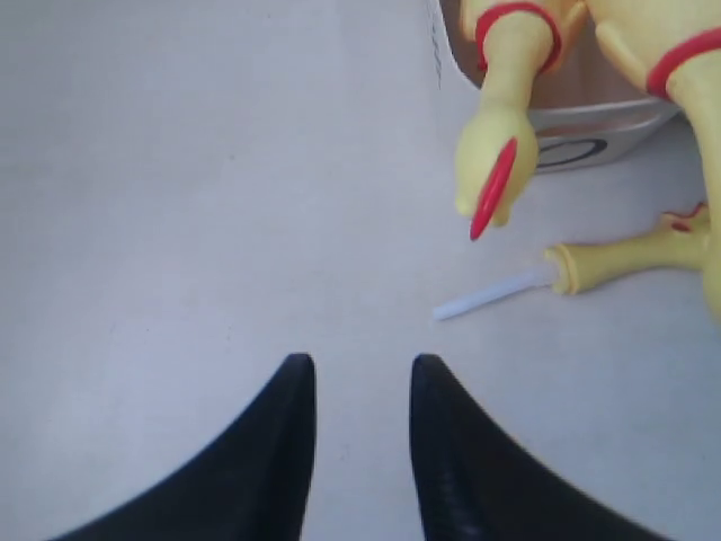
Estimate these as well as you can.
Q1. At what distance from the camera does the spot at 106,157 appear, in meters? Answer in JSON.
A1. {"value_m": 0.480}

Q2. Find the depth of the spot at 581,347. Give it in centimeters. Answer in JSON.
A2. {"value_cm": 42.3}

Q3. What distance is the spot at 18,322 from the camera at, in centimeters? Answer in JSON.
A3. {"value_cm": 45.1}

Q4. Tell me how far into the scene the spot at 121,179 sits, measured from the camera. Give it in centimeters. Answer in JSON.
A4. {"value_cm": 47.5}

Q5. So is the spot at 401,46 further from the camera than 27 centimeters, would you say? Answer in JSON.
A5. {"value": true}

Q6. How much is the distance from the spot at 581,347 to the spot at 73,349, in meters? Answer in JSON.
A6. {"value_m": 0.395}

